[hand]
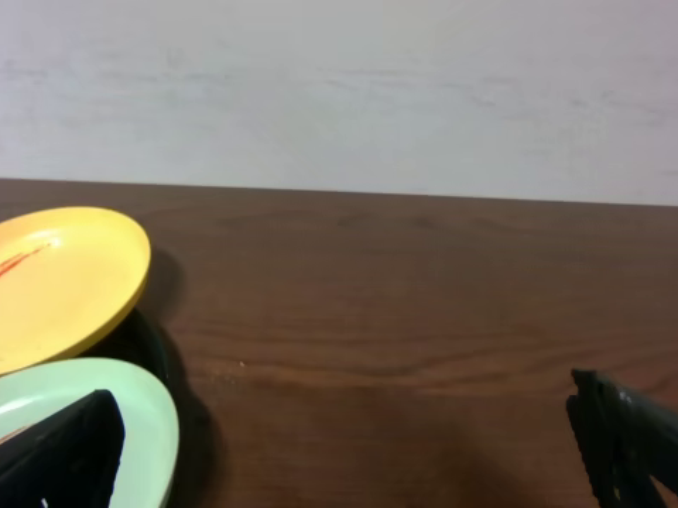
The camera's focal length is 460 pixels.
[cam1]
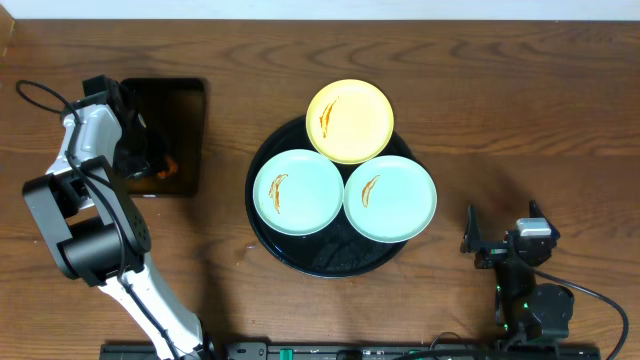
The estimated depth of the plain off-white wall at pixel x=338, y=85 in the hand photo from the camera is 53 centimetres.
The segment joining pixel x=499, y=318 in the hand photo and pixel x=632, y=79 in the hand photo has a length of 34 centimetres.
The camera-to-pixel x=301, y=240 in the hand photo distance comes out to 49 centimetres.
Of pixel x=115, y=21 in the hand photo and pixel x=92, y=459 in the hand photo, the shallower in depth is pixel x=92, y=459 in the hand photo.
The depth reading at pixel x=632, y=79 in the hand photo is 51 centimetres.
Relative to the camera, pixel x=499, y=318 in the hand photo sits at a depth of 39 centimetres.
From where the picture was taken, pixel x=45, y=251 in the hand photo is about 39 centimetres away.
